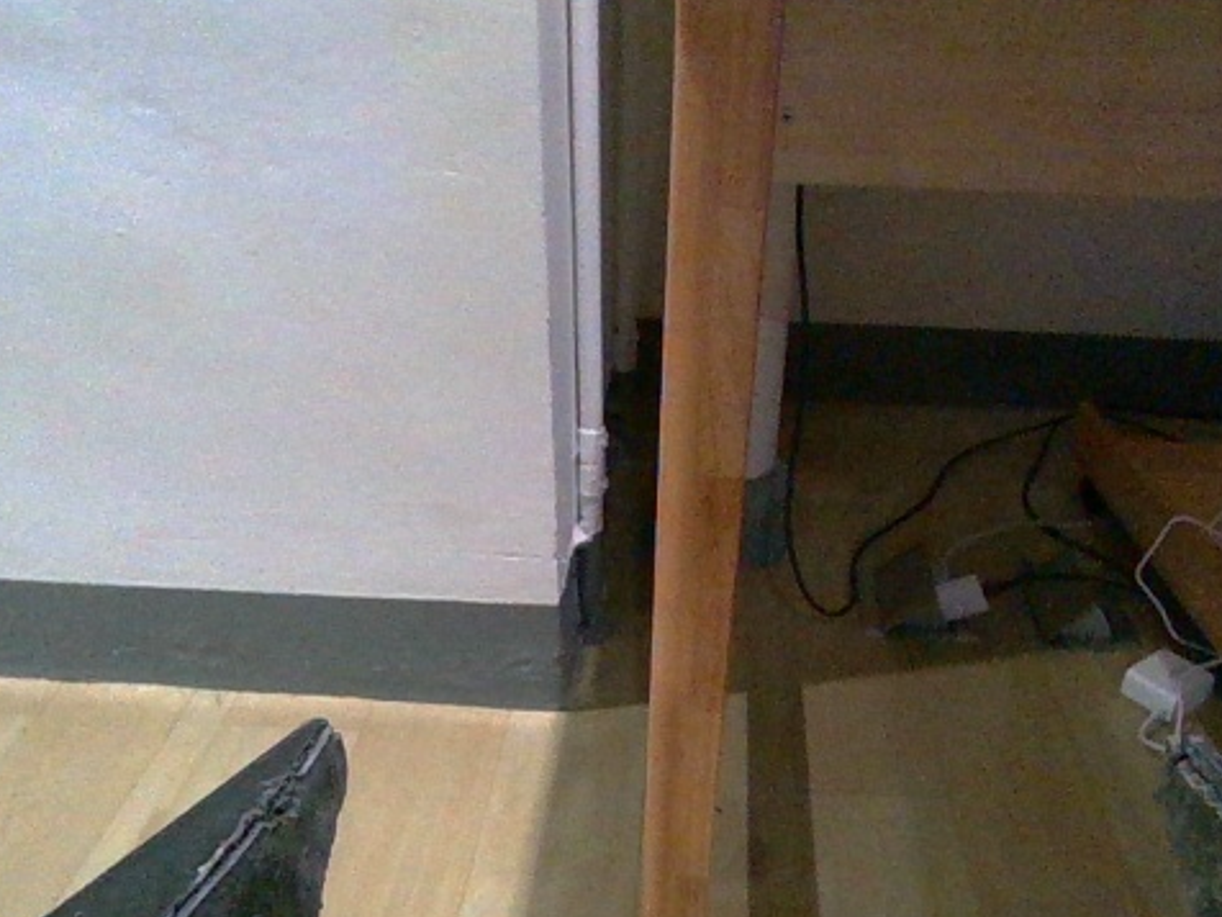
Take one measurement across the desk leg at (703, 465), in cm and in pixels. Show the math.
Physical size ≈ 3.7 cm
Endpoints: (659, 463), (746, 467)
Apparent size = √((746 - 659)² + (467 - 463)²) = 87 px
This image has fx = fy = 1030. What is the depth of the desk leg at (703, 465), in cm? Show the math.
Distance = focal length × physical size / apparent size = 1030 × 3.7 / 87 = 43.8 cm
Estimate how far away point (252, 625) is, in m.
0.874
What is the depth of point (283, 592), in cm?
85.4
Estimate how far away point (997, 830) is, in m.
0.791
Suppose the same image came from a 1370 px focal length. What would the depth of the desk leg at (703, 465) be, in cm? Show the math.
Distance = focal length × physical size / apparent size = 1370 × 3.7 / 87 = 58.3 cm
